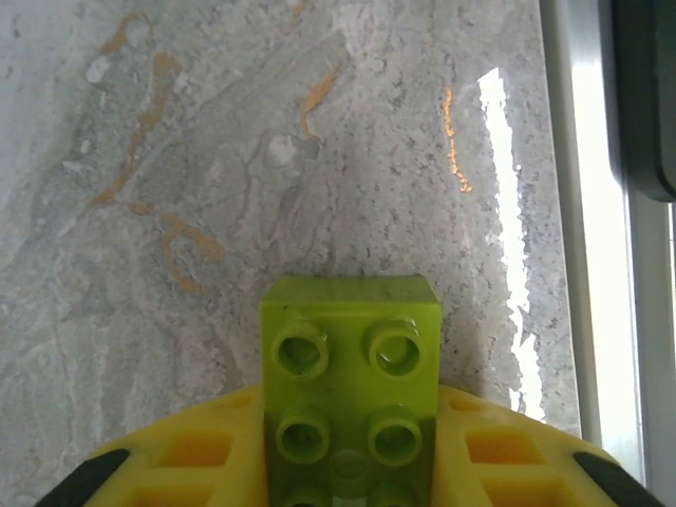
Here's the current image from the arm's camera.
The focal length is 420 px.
Q: The spot at pixel (305, 183) — depth? In inches, please. Reply in plain English.
A: The distance between the lens and the spot at pixel (305, 183) is 3.4 inches.
Q: Now find how far the spot at pixel (505, 360) is from the spot at pixel (596, 310). In inches, please. Reply in plain English.
A: The spot at pixel (505, 360) lies at a distance from the spot at pixel (596, 310) of about 0.9 inches.
Q: distance camera the spot at pixel (622, 346)
In inches, please. Reply in plain English.
A: Measured from the camera, the spot at pixel (622, 346) is 3.6 inches away.
Q: From this vantage point, how far off is the spot at pixel (508, 17)? In inches, please. Reply in plain English.
A: The spot at pixel (508, 17) has a depth from the camera of 3.1 inches.
